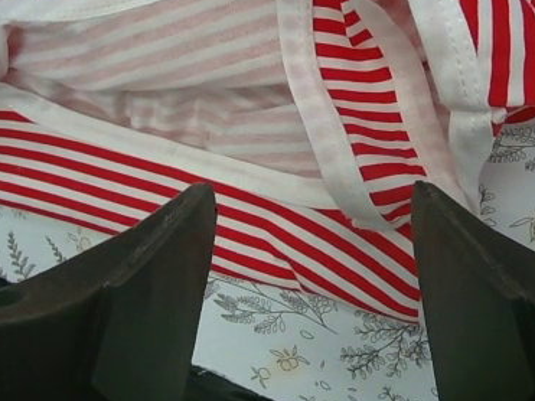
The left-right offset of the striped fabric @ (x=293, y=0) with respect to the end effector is 0.3 inches left.
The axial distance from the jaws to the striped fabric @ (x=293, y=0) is 3.0 inches.
